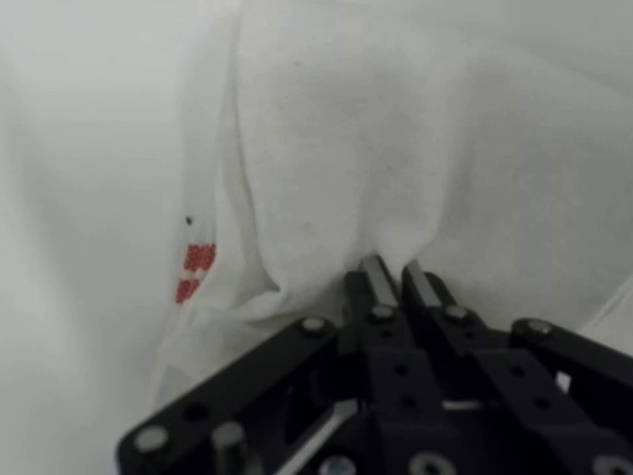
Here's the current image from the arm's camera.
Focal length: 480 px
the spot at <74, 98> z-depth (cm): 16.7
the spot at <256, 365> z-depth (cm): 10.6
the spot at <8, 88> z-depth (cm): 16.6
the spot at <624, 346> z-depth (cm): 19.0
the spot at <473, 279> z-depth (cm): 16.2
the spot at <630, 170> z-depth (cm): 15.5
